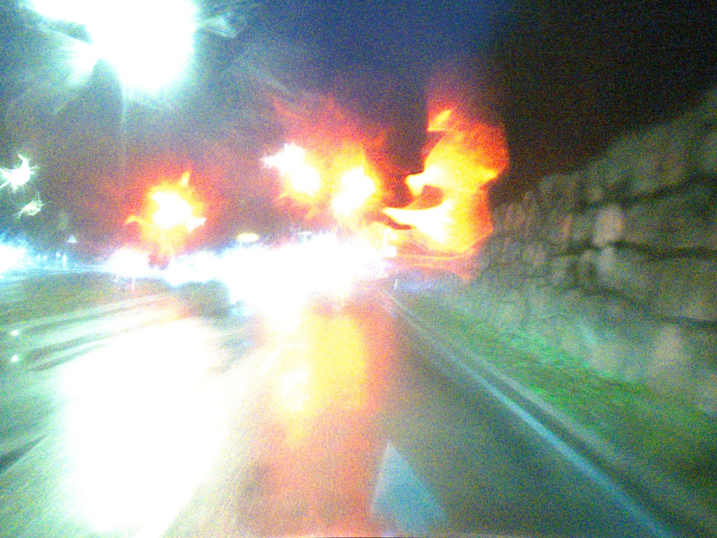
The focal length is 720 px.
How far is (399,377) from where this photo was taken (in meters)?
9.84

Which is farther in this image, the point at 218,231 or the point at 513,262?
the point at 218,231

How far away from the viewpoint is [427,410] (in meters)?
7.67

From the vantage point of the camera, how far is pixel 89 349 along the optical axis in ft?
38.5

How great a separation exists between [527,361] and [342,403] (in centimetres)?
379

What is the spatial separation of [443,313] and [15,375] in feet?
44.6

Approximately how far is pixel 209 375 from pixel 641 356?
17.6ft

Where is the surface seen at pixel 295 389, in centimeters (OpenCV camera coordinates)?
(-75, 138, 869)

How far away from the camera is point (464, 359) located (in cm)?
1214

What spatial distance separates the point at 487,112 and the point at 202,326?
651 inches

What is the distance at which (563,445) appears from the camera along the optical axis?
253 inches

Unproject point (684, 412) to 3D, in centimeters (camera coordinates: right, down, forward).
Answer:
(281, 117, 621)

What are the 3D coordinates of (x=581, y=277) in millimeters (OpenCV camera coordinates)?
(3215, 120, 10398)

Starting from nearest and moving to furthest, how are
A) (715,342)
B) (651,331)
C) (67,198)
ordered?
(715,342) < (651,331) < (67,198)

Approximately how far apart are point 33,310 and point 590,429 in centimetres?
1459

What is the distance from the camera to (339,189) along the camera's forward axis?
46200 millimetres

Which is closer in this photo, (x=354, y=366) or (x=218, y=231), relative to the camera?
(x=354, y=366)

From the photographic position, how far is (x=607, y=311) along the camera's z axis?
29.8 feet

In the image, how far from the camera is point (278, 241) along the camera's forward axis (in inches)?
2203

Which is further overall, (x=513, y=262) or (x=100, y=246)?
(x=100, y=246)

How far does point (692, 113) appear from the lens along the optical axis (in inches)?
296

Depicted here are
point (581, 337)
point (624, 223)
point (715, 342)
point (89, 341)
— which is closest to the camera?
point (715, 342)

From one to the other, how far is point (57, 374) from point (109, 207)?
57.9 metres
